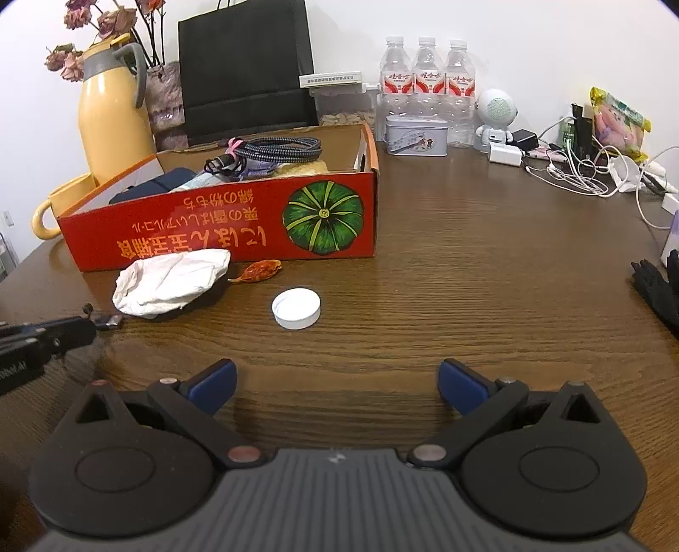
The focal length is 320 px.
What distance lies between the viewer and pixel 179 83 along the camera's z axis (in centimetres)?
49.6

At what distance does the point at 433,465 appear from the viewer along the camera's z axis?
0.052 m

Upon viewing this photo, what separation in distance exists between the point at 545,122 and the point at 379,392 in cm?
70.4

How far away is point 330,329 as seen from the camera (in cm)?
19.1

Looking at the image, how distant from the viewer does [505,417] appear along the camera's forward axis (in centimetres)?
6.8

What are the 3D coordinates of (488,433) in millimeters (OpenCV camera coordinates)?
(36, 36, 63)

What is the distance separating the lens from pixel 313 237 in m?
0.238

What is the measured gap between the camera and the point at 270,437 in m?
0.135

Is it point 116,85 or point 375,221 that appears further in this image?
point 116,85

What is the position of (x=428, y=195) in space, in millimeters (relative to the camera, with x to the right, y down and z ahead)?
(106, -104, 353)

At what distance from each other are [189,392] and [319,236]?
16.6cm

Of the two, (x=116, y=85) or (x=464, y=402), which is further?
(x=116, y=85)

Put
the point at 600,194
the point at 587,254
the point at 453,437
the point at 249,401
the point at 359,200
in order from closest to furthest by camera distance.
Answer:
the point at 453,437
the point at 249,401
the point at 359,200
the point at 587,254
the point at 600,194

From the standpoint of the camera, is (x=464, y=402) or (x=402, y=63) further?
(x=402, y=63)

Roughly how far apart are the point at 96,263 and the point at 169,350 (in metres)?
0.179

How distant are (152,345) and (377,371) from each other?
14.8cm

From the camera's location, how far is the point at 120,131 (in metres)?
0.403

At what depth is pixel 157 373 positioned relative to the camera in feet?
0.544

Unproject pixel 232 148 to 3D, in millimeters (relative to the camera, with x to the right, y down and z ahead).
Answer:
(-103, -131, 276)

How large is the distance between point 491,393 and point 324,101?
1.736 feet

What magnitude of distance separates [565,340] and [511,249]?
0.359 ft

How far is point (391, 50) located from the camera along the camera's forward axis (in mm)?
479

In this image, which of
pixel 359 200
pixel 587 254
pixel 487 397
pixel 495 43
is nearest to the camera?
pixel 487 397
